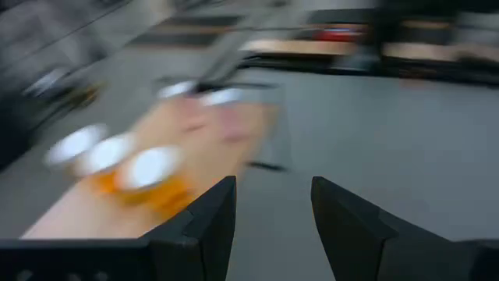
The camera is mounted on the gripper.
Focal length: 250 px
In the left-right direction, the white cap @ column 154, row 164 is displaced from the claw by 3.7 inches to the left.
Looking through the camera, the white cap @ column 154, row 164 is about 8.7 inches away.
